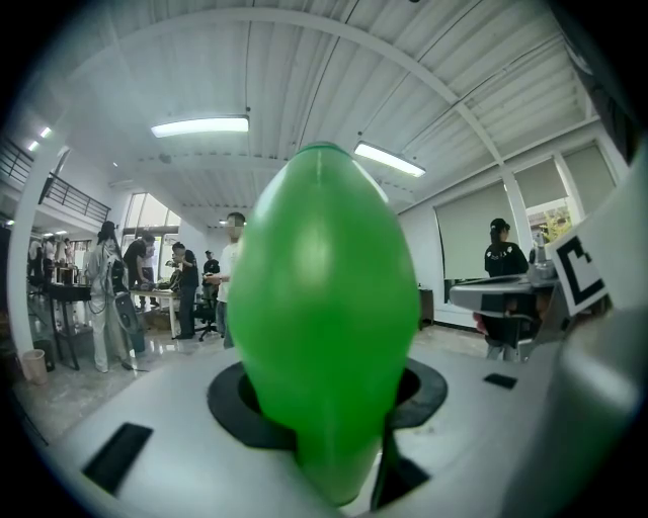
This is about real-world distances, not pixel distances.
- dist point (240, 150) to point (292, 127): 0.9 metres
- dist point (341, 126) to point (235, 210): 3.3 metres
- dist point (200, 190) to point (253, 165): 1.7 metres
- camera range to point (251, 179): 2.6 metres
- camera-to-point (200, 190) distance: 2.6 metres
